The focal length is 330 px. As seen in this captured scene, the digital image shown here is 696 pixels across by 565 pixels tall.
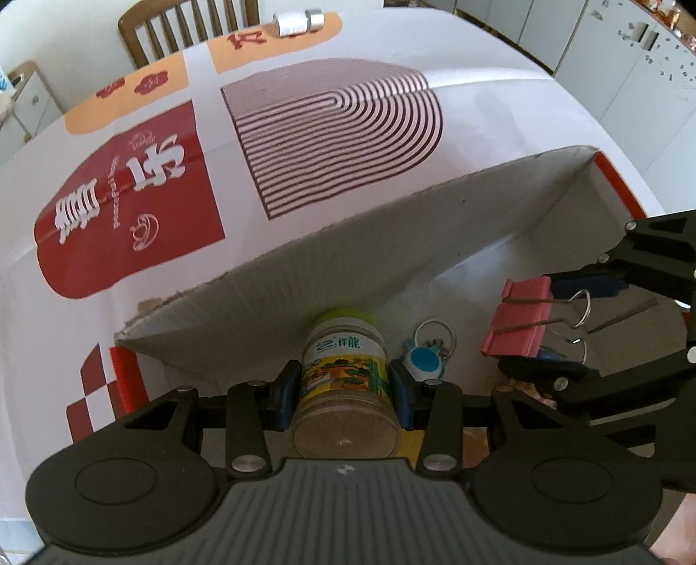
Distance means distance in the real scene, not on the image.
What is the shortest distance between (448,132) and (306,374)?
273 millimetres

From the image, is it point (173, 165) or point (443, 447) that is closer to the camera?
point (443, 447)

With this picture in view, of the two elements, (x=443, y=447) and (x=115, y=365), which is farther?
(x=115, y=365)

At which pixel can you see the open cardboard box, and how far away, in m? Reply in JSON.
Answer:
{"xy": [391, 243], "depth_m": 0.145}

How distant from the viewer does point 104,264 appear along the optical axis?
22.3 centimetres

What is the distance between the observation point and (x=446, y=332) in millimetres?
212

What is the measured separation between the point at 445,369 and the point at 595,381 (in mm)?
112

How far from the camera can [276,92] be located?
0.998 feet

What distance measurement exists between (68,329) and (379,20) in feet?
1.920

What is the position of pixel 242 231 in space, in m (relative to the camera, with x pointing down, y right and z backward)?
(-0.045, -0.078, -0.240)

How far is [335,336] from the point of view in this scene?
6.05 inches

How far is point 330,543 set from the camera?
0.038 meters

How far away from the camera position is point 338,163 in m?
0.266

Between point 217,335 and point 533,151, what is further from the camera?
point 533,151

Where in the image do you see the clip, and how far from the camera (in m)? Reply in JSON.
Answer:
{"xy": [522, 317], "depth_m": 0.160}

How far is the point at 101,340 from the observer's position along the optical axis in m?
0.198

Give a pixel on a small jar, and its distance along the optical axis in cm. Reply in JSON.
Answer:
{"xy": [345, 347], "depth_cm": 14.5}

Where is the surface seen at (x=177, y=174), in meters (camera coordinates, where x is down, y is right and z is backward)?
(-0.106, -0.153, -0.258)

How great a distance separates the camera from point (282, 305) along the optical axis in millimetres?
146

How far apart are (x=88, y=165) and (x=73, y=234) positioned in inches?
4.00
